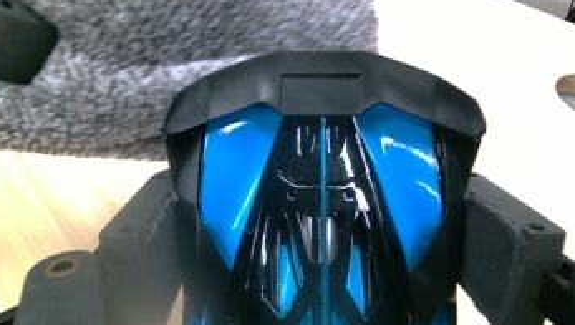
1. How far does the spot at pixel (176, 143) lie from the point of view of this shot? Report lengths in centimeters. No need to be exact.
Approximately 8 centimeters.
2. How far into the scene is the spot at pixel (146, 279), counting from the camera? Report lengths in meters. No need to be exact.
Approximately 0.06 meters.
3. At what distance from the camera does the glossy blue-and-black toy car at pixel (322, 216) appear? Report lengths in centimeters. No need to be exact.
Approximately 7 centimeters.
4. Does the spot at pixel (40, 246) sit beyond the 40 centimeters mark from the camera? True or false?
False.
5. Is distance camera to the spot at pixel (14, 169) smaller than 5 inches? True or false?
False.
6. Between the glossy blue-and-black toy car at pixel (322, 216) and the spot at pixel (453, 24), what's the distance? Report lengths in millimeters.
Approximately 313 millimeters.
